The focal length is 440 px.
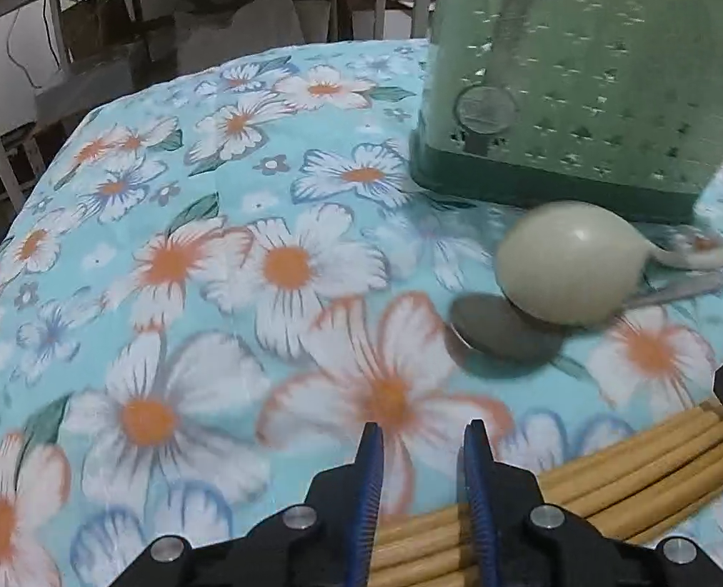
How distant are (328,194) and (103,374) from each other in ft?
0.39

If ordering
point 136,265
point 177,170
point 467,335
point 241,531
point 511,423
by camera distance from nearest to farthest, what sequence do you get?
point 241,531
point 511,423
point 467,335
point 136,265
point 177,170

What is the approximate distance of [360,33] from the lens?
1.50 meters

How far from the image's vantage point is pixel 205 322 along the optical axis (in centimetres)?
14.0

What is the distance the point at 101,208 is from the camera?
210mm

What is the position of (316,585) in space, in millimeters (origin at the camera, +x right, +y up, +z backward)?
(-9, -49, -62)

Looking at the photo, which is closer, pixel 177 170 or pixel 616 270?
pixel 616 270

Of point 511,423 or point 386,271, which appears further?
point 386,271

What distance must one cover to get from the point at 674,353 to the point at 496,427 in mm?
84

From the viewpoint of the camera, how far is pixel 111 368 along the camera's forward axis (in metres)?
0.13

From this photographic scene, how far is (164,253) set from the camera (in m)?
0.17

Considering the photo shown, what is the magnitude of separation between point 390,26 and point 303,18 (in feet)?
1.34

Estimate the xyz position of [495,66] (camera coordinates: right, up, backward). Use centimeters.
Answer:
(5.2, 9.6, -15.9)

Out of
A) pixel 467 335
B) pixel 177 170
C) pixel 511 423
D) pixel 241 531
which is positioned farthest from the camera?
pixel 177 170

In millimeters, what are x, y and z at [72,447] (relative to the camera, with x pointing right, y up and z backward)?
(-89, -43, -106)

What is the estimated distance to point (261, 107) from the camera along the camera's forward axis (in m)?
0.26

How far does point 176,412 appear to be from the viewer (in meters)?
0.12

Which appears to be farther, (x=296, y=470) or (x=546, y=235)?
(x=546, y=235)

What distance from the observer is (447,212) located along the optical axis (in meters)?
0.19

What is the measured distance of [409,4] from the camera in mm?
1458

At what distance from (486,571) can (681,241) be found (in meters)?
0.21

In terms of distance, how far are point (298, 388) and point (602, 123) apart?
0.563 feet

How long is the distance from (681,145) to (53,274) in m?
0.32
